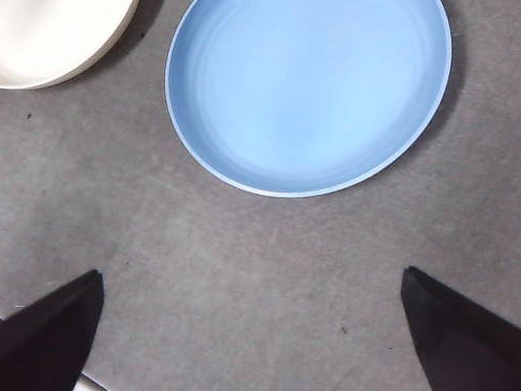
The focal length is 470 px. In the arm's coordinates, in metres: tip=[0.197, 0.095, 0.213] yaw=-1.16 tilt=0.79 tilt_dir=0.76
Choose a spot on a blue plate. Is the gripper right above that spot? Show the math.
Blue plate: pixel (309, 63)
Going straight down, the gripper lands at: (349, 321)
Error right in the picture ≈ -0.017 m
Error up in the picture ≈ 0.182 m
Picture right, in the arm's axes = (cos(yaw), sin(yaw)) = (cos(-1.16), sin(-1.16)) = (0.399, -0.917)
Picture up, in the arm's axes = (-sin(yaw), cos(yaw)) = (0.917, 0.399)
Move = error right · picture right + error up · picture up = -0.017 · (0.399, -0.917) + 0.182 · (0.917, 0.399) = (0.160, 0.088) m
New position = tip + move = (0.197, 0.095) + (0.160, 0.088) = (0.357, 0.183) m
Distance to move = √(0.160² + 0.088²) = 0.183 m
Lined up (within 0.02 m)? 0.183 ≥ 0.02, so no
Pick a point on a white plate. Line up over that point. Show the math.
White plate: pixel (45, 1)
Going straight down, the gripper lands at: (349, 321)
Error right in the picture ≈ -0.257 m
Error up in the picture ≈ 0.281 m
Picture right, in the arm's axes = (cos(yaw), sin(yaw)) = (cos(-1.16), sin(-1.16)) = (0.399, -0.917)
Picture up, in the arm's axes = (-sin(yaw), cos(yaw)) = (0.917, 0.399)
Move = error right · picture right + error up · picture up = -0.257 · (0.399, -0.917) + 0.281 · (0.917, 0.399) = (0.155, 0.348) m
New position = tip + move = (0.197, 0.095) + (0.155, 0.348) = (0.352, 0.443) m
Distance to move = √(0.155² + 0.348²) = 0.381 m
Lined up to begin with (within 0.02 m)? 0.381 ≥ 0.02, so no
